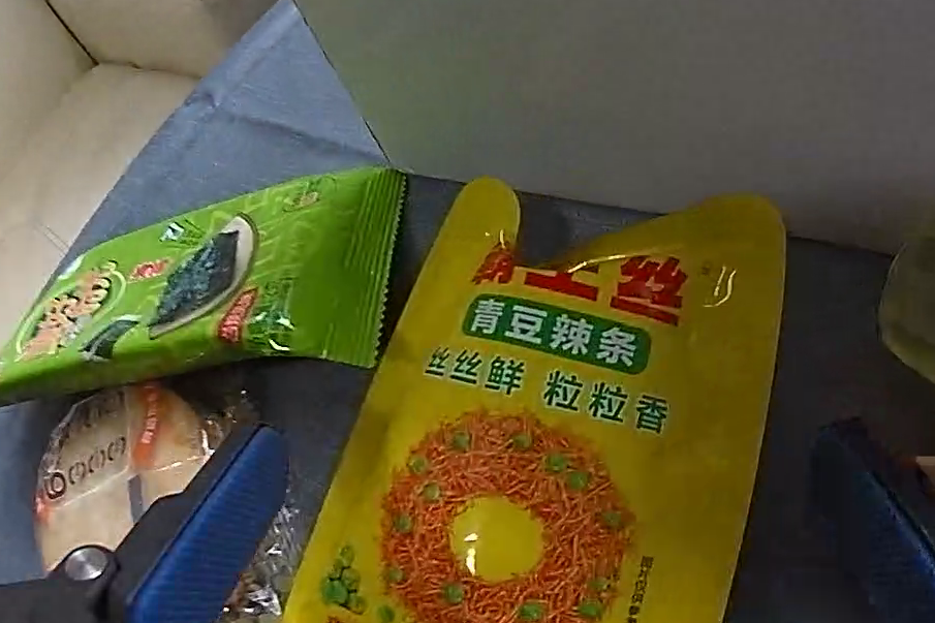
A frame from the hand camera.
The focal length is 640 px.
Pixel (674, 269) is 2.3cm above the table.
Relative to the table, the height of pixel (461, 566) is 1.7cm.
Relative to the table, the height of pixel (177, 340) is 3.5cm.
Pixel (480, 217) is 2.2cm above the table.
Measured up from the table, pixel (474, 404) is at 2.2cm.
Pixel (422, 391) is 2.0cm above the table.
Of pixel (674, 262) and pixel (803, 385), pixel (674, 262) is higher.
